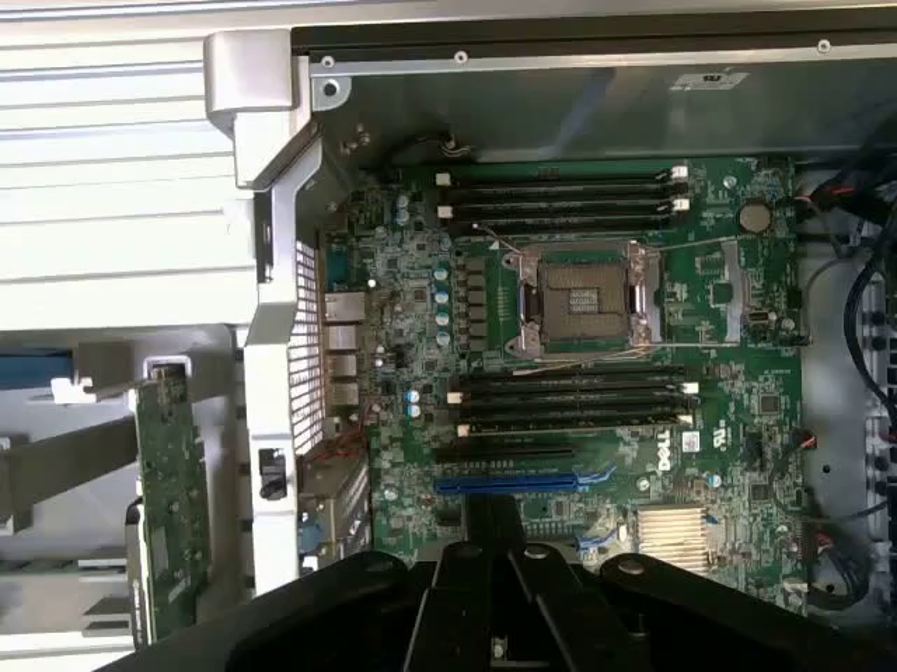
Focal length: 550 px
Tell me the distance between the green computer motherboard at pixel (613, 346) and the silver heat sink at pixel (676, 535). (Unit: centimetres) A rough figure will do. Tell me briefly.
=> They're about 13 centimetres apart.
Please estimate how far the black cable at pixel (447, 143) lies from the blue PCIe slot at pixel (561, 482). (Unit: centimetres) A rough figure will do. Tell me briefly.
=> 22 centimetres
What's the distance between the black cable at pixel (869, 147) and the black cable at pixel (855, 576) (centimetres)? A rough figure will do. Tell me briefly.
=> Close to 27 centimetres.
